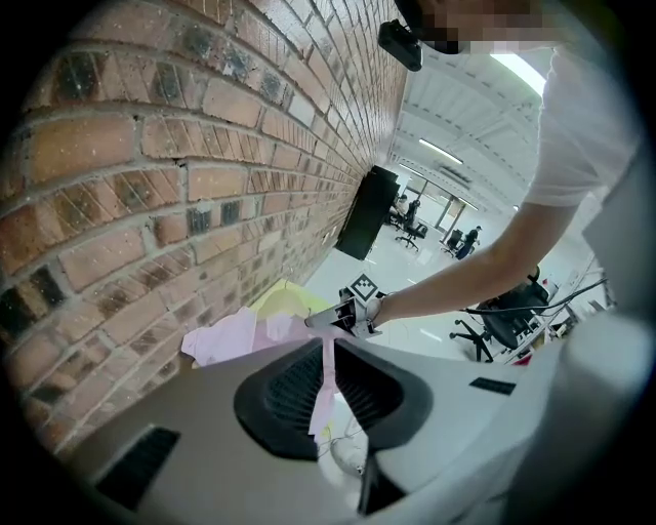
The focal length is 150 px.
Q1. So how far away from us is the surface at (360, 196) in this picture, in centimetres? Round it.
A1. Approximately 172 cm.

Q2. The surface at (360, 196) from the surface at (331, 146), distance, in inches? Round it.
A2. Approximately 52 in.

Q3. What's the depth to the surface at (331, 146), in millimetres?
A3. About 506 mm from the camera.

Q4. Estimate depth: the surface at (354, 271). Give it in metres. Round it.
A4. Estimated at 1.86 m.

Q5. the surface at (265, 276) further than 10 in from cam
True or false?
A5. True

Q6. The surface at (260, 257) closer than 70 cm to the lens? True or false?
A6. True

